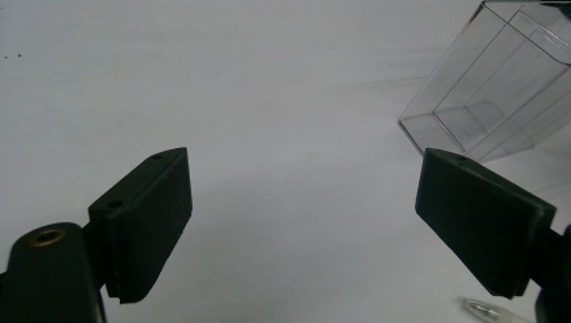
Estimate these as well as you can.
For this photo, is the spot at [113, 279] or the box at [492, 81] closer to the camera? spot at [113, 279]
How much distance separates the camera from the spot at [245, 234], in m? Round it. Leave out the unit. 0.17
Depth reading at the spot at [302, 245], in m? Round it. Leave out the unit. 0.17
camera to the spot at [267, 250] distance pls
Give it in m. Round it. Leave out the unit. 0.17
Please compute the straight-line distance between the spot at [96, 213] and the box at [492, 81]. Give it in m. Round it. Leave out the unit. 0.22
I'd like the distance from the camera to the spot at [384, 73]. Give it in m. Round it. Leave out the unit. 0.29
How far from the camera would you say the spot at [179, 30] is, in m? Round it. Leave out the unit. 0.27
